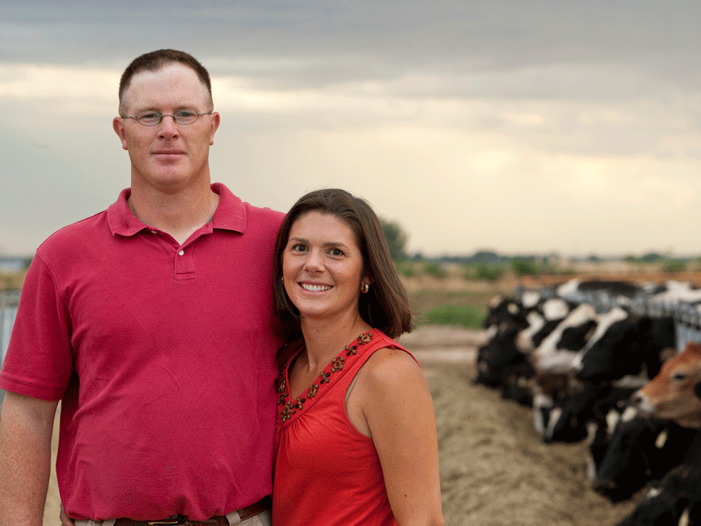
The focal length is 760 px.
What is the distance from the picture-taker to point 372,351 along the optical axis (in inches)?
104

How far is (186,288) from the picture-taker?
262 centimetres

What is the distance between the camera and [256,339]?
2.70m

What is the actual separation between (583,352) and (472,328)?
16.0m

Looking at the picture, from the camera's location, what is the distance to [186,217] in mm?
2788

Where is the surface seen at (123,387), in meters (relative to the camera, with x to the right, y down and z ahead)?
(-0.77, 0.42, 2.57)

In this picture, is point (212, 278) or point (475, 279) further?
point (475, 279)

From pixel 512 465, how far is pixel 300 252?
252 inches

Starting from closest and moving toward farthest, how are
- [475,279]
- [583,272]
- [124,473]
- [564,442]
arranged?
[124,473]
[564,442]
[583,272]
[475,279]

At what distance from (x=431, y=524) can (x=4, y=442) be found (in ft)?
5.02

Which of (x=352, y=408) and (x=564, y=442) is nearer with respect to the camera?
(x=352, y=408)

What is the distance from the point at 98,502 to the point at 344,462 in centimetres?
84

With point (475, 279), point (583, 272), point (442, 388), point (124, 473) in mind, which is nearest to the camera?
point (124, 473)

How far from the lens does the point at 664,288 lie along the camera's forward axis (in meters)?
13.8

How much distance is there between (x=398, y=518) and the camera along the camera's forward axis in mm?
2564

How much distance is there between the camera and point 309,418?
104 inches

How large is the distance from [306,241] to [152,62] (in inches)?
34.1

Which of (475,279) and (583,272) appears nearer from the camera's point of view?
(583,272)

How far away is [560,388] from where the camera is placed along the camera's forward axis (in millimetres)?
10870

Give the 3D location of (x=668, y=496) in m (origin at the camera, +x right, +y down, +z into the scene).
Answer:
(2.47, 1.81, 5.91)

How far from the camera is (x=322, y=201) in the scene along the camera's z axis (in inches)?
107

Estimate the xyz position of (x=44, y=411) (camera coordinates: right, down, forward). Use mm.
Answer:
(-1117, 541, 2759)

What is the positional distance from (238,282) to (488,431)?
7.85 metres
